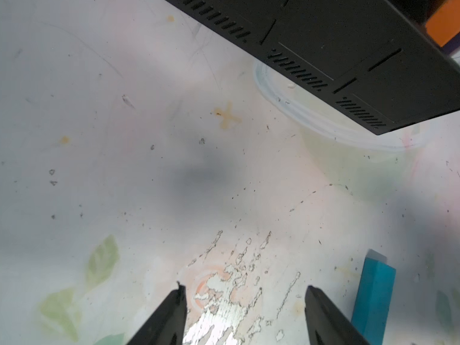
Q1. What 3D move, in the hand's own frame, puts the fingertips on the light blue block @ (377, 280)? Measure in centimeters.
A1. 12.7 to the right, then 8.9 down, then 6.9 forward

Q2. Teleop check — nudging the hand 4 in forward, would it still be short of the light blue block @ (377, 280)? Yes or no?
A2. No

